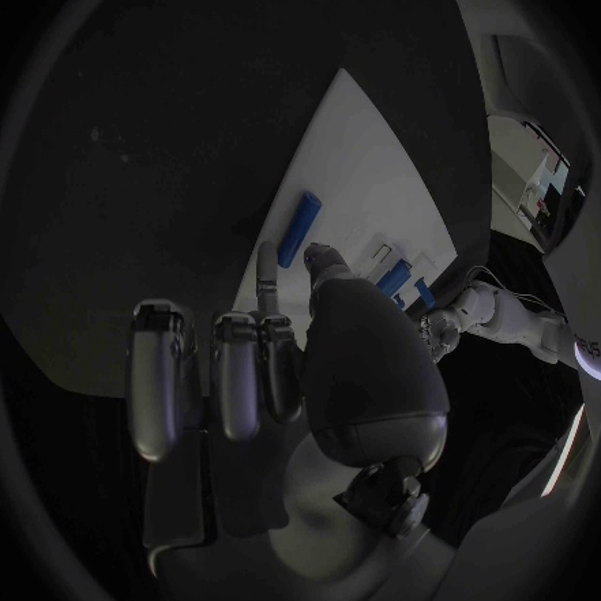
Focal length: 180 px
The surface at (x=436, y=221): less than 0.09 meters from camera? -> No.
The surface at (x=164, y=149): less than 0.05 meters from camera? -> No.
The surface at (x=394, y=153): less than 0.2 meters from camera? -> Yes.
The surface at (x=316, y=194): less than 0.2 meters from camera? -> Yes.
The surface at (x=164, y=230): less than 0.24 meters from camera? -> Yes.
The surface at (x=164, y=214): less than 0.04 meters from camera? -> No.
